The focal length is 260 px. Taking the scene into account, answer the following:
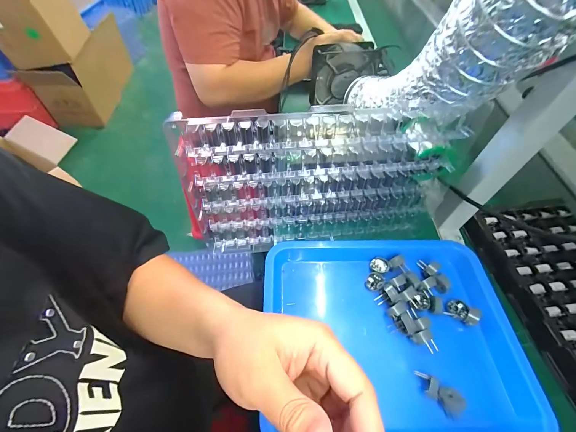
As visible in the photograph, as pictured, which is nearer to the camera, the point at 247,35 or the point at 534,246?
the point at 534,246

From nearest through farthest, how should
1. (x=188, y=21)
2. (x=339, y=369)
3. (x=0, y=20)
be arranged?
(x=339, y=369) < (x=188, y=21) < (x=0, y=20)

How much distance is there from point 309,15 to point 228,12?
53.7 centimetres

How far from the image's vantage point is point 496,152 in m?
0.357

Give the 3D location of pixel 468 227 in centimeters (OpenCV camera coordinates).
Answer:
(32.8, 2.1, 47.8)

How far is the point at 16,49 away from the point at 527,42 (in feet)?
6.804

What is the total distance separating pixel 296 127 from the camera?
0.302 m

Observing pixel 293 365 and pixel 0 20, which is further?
pixel 0 20

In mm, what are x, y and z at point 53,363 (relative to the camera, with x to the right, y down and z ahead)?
(-169, 106, 189)

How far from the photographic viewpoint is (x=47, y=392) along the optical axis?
18.1 cm

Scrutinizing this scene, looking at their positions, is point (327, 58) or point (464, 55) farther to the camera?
point (327, 58)

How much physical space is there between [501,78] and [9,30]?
2030mm

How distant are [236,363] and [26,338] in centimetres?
14.0

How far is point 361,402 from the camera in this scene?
0.149m

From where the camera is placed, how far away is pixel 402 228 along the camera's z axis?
458 mm

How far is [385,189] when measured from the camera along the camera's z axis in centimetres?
39.5

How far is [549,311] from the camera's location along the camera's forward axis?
391mm

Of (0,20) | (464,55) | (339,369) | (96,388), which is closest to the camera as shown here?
(339,369)

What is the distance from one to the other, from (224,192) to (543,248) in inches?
21.54

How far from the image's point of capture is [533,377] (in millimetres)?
328

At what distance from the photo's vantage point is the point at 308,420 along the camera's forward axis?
139 millimetres

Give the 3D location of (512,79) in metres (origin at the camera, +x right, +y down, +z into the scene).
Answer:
(0.249, -0.151, 0.291)

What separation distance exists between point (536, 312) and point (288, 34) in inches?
44.19
